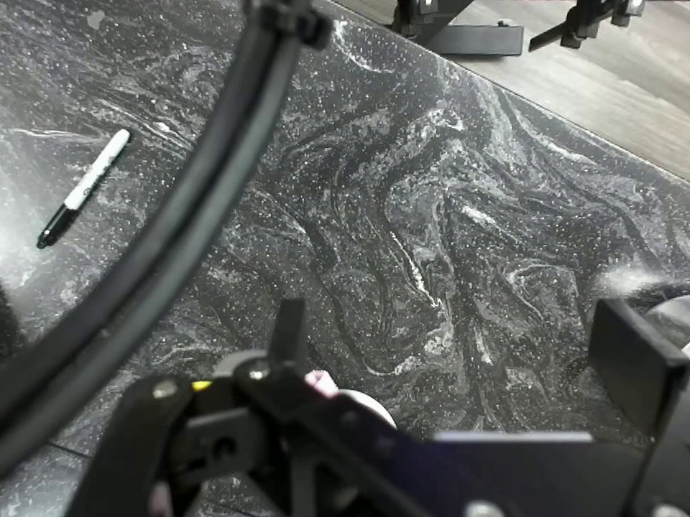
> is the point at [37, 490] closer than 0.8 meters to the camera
Yep.
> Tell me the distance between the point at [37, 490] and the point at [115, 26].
The distance from the point at [37, 490] to the point at [115, 26] is 0.473 meters.
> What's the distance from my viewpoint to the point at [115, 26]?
Measured from the camera, the point at [115, 26] is 0.457 meters away.
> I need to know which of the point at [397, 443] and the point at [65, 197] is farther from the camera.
Ranking the point at [397, 443] and the point at [65, 197] by depth, the farther comes out as the point at [65, 197].
